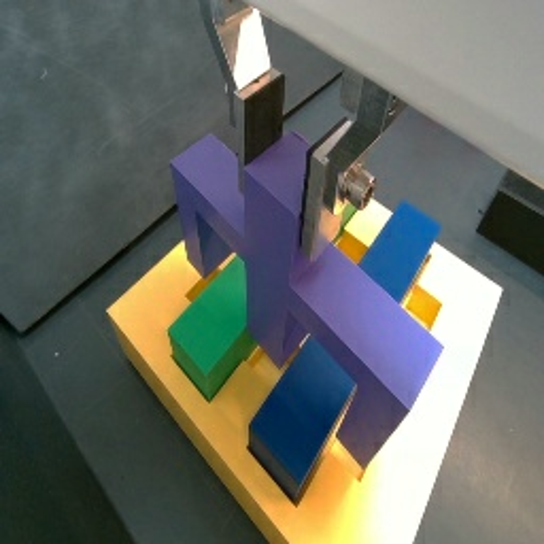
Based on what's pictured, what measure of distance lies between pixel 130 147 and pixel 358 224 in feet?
0.783

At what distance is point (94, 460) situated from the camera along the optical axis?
248mm

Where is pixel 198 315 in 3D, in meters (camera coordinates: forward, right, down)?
(0.219, -0.044, 0.020)

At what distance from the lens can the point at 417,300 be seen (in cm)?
28.5

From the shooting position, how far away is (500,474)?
25.7 cm

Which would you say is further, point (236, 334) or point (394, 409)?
point (236, 334)

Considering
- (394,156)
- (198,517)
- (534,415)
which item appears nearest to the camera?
(198,517)

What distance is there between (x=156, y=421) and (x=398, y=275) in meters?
0.205

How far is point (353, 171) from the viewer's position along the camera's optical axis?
0.112 metres

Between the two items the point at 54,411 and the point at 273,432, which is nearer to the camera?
the point at 273,432

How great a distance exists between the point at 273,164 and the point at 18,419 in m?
0.200

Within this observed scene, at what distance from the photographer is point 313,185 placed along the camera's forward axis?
11.5 centimetres

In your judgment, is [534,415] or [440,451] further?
[534,415]

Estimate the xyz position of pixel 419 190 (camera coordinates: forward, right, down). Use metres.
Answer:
(0.424, 0.197, -0.081)

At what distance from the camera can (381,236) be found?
0.264m

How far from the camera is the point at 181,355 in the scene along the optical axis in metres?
0.219

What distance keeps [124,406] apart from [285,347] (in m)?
0.154

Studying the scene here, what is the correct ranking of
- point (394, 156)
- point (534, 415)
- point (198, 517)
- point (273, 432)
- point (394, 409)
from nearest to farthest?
point (394, 409)
point (273, 432)
point (198, 517)
point (534, 415)
point (394, 156)

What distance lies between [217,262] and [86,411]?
0.144 meters

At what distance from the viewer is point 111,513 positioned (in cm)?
22.5

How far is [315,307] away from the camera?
0.150m

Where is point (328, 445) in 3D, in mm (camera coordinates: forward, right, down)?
(192, 36, 74)

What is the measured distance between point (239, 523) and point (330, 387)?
0.343 feet
